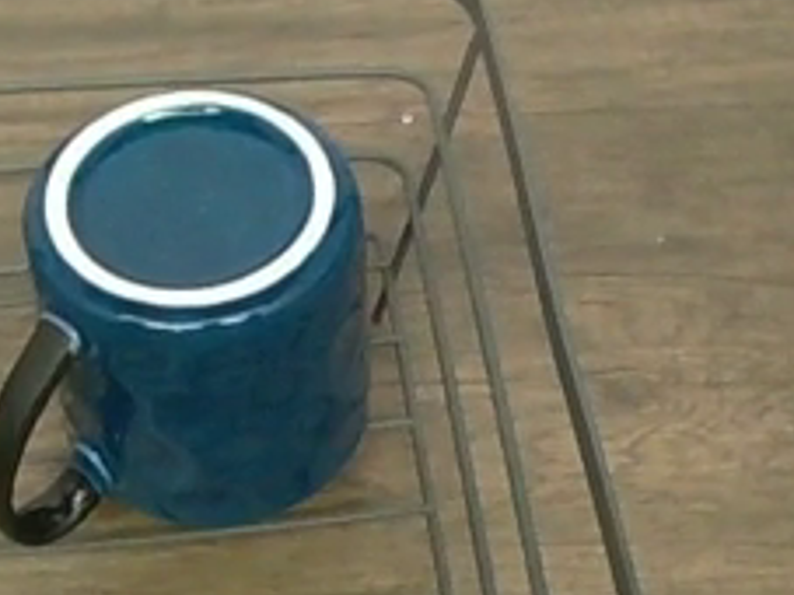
Which side of the image has the dark blue cup in it, right or left? Return JSON.
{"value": "left"}

Would the test x > width / 2 evaluate to true for the dark blue cup? Return JSON.
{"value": "no"}

